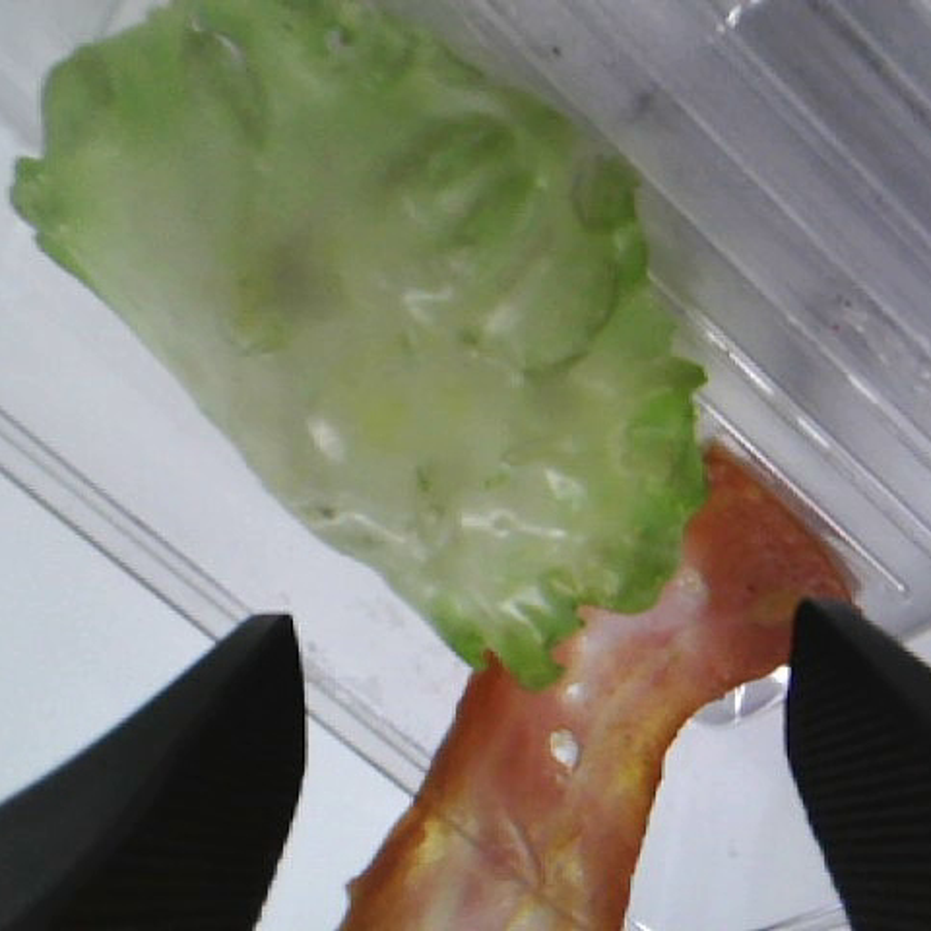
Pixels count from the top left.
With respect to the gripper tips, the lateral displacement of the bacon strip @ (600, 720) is 1.2 cm right.
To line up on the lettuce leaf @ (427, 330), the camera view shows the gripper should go up.
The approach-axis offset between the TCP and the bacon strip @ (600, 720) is 4.7 cm.
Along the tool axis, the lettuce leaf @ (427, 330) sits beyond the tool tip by 2.6 cm.
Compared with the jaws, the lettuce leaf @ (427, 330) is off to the left.
